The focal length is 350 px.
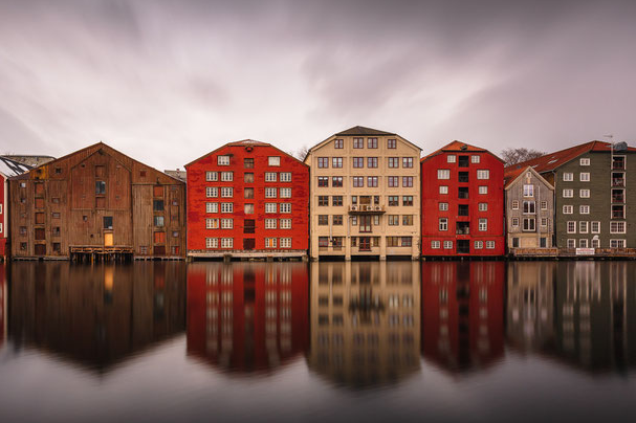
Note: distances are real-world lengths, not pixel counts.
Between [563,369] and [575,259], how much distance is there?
49.2m

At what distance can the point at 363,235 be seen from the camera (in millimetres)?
47853

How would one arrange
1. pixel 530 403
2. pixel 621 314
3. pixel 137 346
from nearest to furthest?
pixel 530 403
pixel 137 346
pixel 621 314

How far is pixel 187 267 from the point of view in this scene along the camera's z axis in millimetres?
36114

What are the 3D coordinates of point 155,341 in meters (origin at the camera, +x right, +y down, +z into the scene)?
(-5.47, 4.37, 11.00)

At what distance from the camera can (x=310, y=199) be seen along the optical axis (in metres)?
47.2

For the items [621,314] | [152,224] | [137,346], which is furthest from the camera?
[152,224]

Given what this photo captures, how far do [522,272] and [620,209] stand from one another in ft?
99.6

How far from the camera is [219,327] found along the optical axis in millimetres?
12838

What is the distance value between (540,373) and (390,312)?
6.71 meters

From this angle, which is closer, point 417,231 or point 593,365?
point 593,365

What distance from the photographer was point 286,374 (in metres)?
8.79

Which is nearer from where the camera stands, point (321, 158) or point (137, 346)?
point (137, 346)

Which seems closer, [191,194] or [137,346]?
[137,346]

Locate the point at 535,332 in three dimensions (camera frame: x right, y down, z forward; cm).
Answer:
(782, 443, 1379)

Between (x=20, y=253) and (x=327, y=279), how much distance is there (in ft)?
139

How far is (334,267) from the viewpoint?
3828 cm

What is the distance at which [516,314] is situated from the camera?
54.5 feet

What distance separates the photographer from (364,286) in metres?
24.3

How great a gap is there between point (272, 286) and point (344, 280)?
6.90 m

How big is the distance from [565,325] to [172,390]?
15.1 metres

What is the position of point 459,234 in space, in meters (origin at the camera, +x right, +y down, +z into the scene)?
(18.69, 3.07, 49.80)

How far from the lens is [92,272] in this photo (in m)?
29.9
